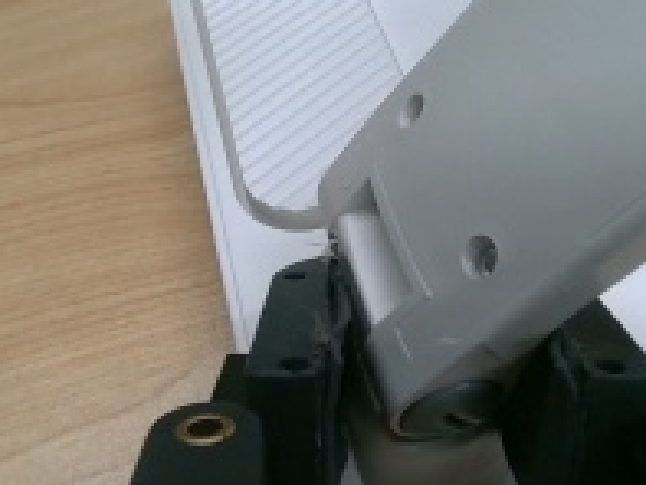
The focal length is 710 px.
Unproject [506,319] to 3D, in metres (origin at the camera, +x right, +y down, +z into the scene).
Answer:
(0.019, 0.008, 0.073)

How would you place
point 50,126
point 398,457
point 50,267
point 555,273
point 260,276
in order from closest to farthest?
point 555,273
point 398,457
point 260,276
point 50,267
point 50,126

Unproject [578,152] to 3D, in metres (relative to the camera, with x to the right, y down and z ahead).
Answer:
(0.025, -0.009, 0.068)

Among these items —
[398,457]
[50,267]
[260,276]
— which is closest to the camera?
[398,457]

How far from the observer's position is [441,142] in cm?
8.6

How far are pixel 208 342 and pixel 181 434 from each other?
0.231ft

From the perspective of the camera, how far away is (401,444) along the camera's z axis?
0.09m

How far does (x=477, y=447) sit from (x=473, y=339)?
0.02 m

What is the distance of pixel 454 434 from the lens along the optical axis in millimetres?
89

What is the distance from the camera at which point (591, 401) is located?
0.234 ft

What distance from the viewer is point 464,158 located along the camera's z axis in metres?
0.08

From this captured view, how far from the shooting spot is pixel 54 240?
15.8 cm

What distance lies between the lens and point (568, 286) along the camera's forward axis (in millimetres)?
69

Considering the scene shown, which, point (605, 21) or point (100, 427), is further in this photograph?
point (100, 427)

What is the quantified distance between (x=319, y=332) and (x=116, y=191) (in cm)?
9.7

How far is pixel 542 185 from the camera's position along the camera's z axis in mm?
71

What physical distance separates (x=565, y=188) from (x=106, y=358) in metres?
0.10

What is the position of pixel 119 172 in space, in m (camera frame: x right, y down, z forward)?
(-0.047, -0.016, 0.169)

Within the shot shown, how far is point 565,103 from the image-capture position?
2.80 inches

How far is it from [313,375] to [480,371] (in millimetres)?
20

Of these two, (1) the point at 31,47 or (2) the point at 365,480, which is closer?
(2) the point at 365,480

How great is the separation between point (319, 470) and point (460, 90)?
4.7 cm

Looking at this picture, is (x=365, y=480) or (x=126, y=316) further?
(x=126, y=316)
